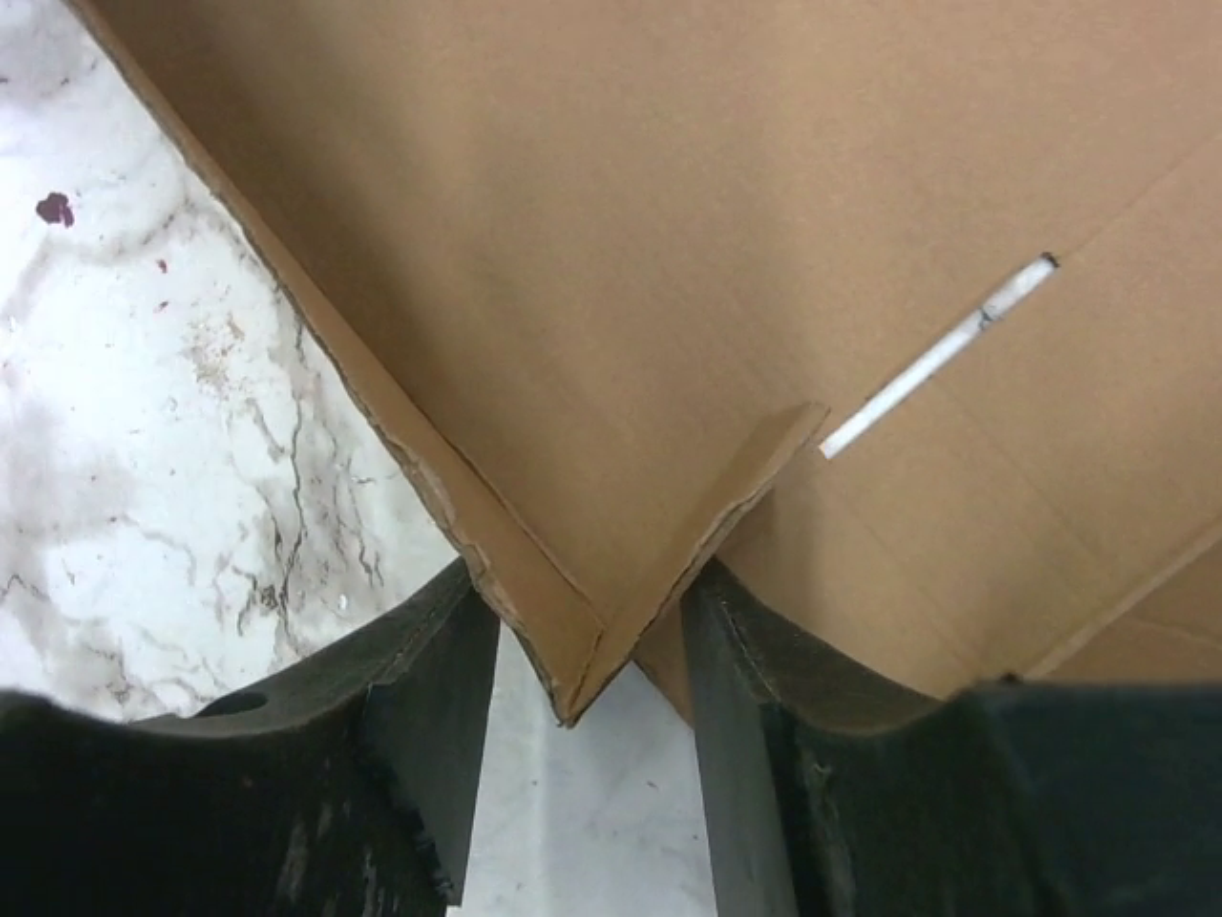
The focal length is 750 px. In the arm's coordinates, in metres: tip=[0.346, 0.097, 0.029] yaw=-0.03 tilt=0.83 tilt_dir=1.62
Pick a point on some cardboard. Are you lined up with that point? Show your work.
Cardboard: pixel (587, 237)
Spot straight below the gripper: (596, 550)
Error right in the image ≈ -0.001 m
Error up in the image ≈ 0.067 m
Image right, in the arm's axes = (cos(yaw), sin(yaw)) = (cos(-0.03), sin(-0.03)) = (1.000, -0.030)
Image up, in the arm's axes = (-sin(yaw), cos(yaw)) = (0.030, 1.000)
Move = error right * image right + error up * image up = -0.001 * (1.000, -0.030) + 0.067 * (0.030, 1.000) = (0.001, 0.067) m
New position = tip + move = (0.346, 0.097) + (0.001, 0.067) = (0.347, 0.164) m
Distance to move = sqrt(0.001^2 + 0.067^2) = 0.067 m
Lined up (within 0.02 m)? 0.067 >= 0.02, so no
